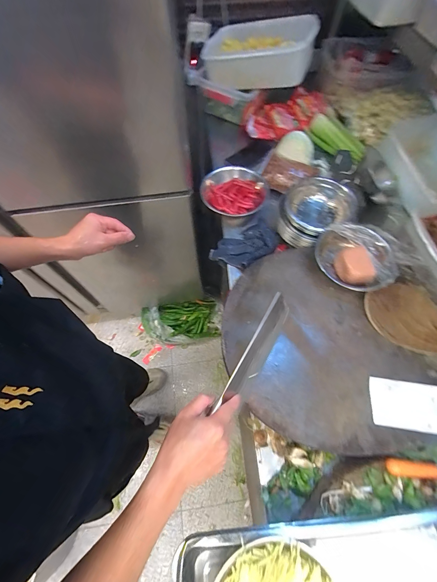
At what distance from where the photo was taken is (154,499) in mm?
297

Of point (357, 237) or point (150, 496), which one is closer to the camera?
point (150, 496)

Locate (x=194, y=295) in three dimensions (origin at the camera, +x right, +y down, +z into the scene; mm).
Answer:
(-122, 23, 1349)

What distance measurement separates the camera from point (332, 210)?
2.251ft

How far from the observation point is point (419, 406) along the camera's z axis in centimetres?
47.6

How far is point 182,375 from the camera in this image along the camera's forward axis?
137.9cm

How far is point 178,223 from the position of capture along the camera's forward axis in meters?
1.247

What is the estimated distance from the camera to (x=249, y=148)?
92.3cm

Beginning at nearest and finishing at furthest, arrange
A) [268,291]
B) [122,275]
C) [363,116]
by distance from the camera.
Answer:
1. [268,291]
2. [363,116]
3. [122,275]

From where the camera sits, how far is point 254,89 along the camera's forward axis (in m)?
0.843

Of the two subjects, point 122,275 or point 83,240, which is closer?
point 83,240

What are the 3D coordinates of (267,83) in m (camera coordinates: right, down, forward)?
(0.151, -0.647, 0.822)

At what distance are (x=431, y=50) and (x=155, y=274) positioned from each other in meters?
1.194

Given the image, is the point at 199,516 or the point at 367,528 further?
the point at 199,516

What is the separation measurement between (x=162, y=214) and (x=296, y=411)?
3.425ft

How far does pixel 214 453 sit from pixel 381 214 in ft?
2.648

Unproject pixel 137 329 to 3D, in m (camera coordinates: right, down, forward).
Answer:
(-0.456, 0.217, 1.479)

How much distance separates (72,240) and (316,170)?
659 mm

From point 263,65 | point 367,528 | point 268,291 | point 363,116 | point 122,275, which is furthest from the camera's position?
point 122,275

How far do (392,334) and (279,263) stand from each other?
0.899 ft

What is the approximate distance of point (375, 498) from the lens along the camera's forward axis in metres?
0.435

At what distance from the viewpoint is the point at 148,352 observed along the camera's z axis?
4.681 feet

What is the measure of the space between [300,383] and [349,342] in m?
0.139
